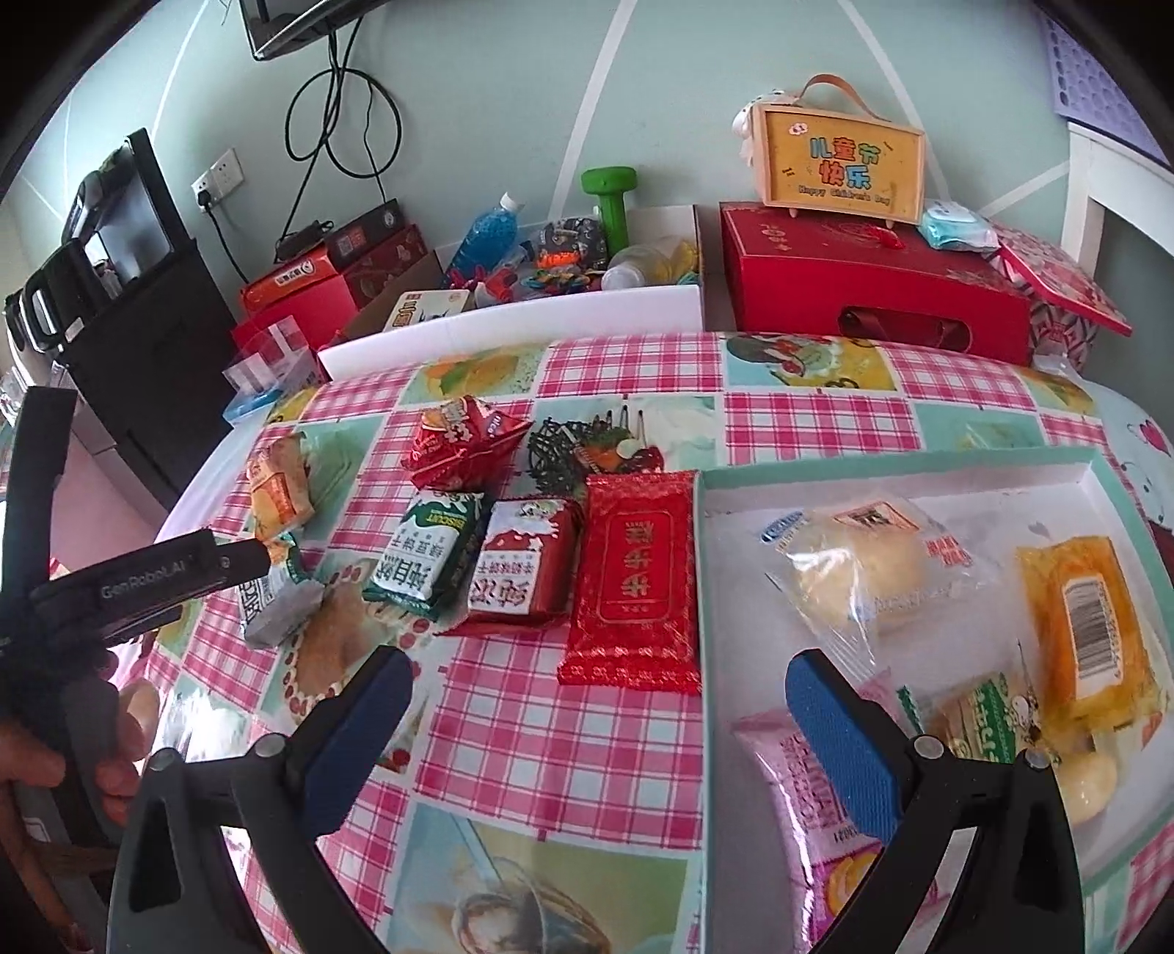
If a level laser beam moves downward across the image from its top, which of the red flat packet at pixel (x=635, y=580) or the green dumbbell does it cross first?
the green dumbbell

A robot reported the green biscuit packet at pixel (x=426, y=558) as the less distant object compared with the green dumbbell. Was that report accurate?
yes

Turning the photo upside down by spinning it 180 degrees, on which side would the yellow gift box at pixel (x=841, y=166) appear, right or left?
left

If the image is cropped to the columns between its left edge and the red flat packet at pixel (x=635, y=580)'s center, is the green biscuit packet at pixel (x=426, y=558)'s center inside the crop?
yes

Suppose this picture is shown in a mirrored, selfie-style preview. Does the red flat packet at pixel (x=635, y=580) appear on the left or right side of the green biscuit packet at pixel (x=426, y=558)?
left

